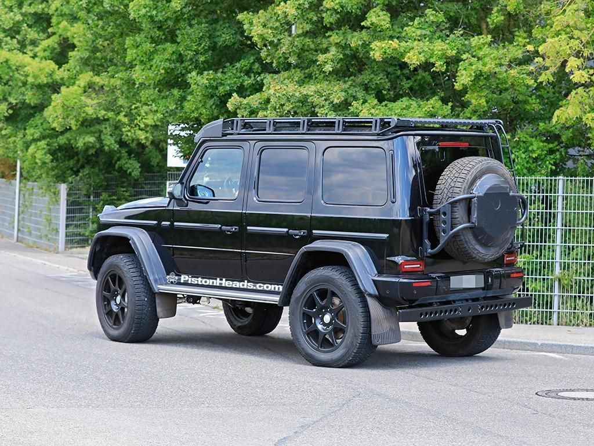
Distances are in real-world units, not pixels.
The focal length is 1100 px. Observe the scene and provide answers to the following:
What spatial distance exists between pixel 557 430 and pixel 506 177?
332cm

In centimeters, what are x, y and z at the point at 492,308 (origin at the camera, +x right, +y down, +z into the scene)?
(186, 81, 1044)

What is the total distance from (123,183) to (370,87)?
43.8ft

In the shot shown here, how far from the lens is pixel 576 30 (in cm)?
1425

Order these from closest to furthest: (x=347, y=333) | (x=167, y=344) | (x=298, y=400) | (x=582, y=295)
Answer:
1. (x=298, y=400)
2. (x=347, y=333)
3. (x=167, y=344)
4. (x=582, y=295)

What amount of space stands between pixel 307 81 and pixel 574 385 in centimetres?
920

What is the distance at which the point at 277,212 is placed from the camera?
416 inches

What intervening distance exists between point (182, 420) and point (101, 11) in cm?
1636

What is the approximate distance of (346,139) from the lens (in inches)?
400

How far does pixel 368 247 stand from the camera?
9.83m

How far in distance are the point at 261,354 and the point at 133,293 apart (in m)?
1.56

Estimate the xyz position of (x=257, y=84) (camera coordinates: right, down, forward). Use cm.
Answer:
(-69, -242, 1925)

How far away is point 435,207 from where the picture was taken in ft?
32.0

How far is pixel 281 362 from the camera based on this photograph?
10.5 m

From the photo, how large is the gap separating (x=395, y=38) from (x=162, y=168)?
539 inches

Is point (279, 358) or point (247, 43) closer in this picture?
point (279, 358)

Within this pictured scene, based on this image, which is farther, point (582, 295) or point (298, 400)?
point (582, 295)

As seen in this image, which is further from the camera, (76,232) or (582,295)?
(76,232)

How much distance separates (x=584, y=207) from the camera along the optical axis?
14.1 metres

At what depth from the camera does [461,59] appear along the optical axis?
1659cm

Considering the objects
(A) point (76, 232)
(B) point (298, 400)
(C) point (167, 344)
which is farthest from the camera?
(A) point (76, 232)

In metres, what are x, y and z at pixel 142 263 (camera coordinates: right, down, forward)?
(-1.62, 0.43, 11.55)

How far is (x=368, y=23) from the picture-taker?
1648 cm
